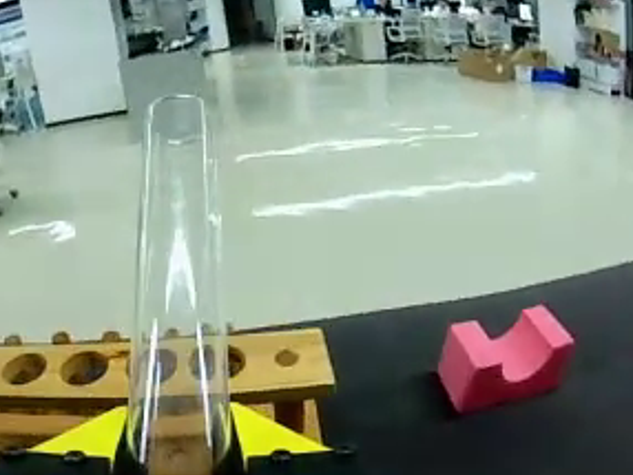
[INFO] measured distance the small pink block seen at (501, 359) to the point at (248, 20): 6.21 m
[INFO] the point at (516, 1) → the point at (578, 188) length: 4.30 m
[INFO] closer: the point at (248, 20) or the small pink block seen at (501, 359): the small pink block seen at (501, 359)
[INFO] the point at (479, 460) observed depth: 0.23 m
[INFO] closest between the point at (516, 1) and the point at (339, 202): the point at (339, 202)
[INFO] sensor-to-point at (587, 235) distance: 2.23 m
